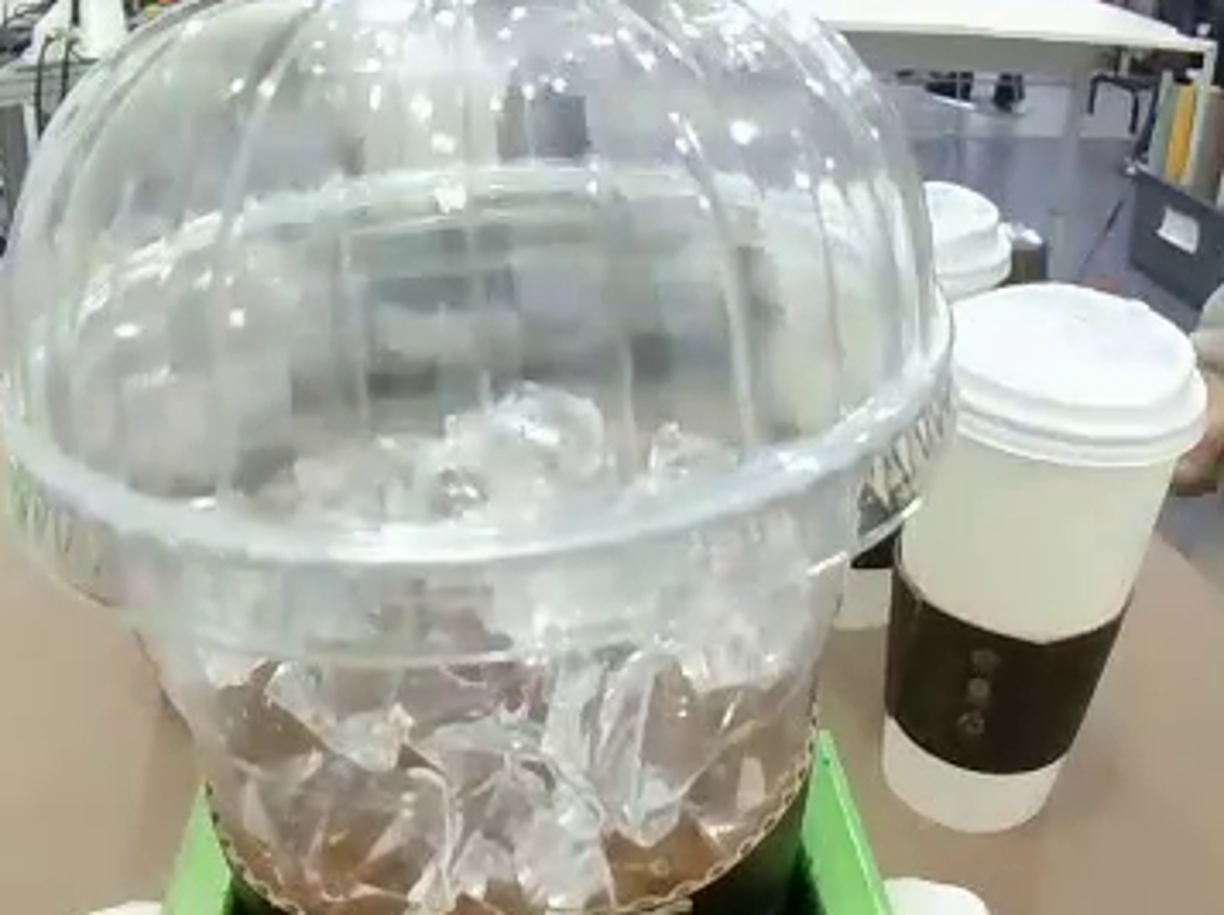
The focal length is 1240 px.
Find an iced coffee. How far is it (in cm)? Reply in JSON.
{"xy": [481, 598], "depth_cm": 8.0}
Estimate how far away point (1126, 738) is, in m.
0.432
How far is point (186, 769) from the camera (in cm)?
40.2
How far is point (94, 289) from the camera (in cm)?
8.3
